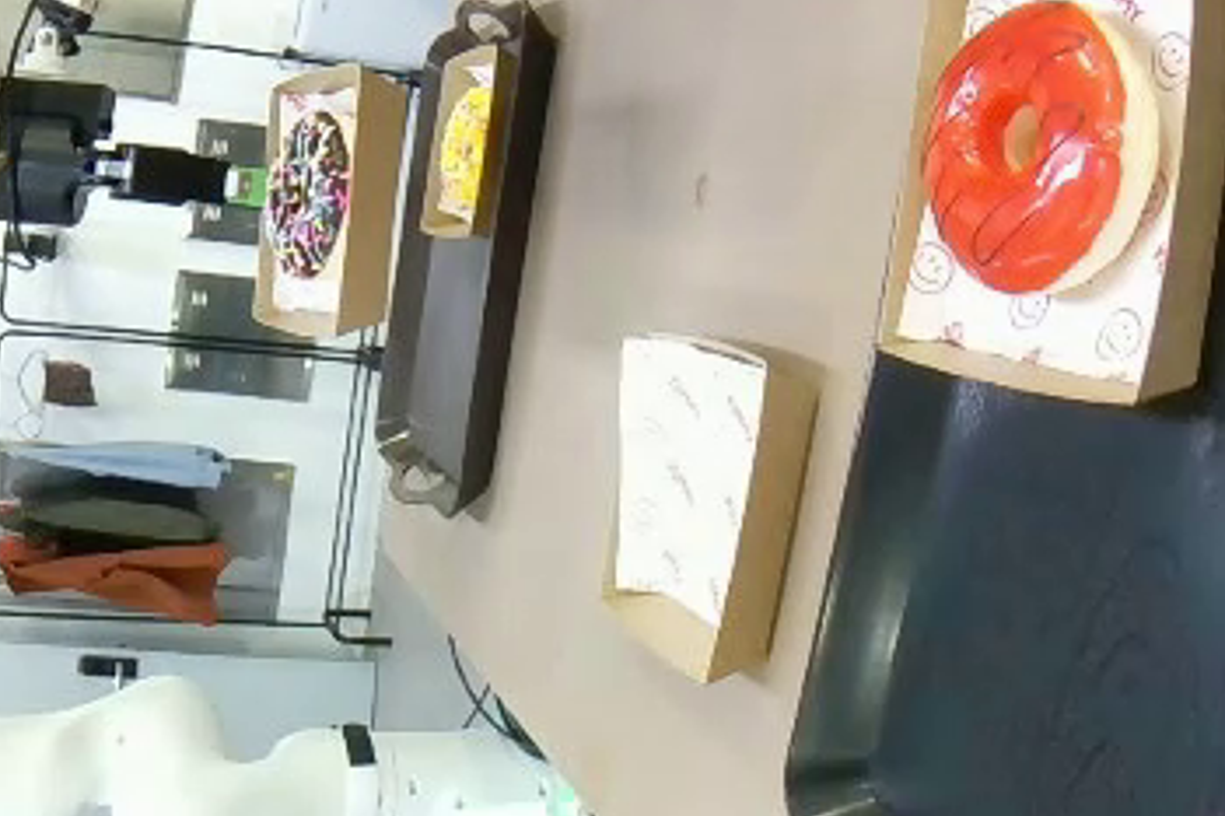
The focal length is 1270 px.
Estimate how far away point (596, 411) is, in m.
0.75
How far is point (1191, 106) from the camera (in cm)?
29.0
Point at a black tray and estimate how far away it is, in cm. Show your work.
Location: (442, 285)
Endpoints: (422, 502), (498, 7)
Apparent span = √((498 - 422)² + (502 - 7)²) = 501 px
True span ≈ 41.3 cm
Depth = focal length × true span / apparent span = 1270 × 41.3 / 501 = 104.7 cm
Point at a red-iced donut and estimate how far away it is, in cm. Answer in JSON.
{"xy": [1041, 204], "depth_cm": 33.7}
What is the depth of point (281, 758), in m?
1.10
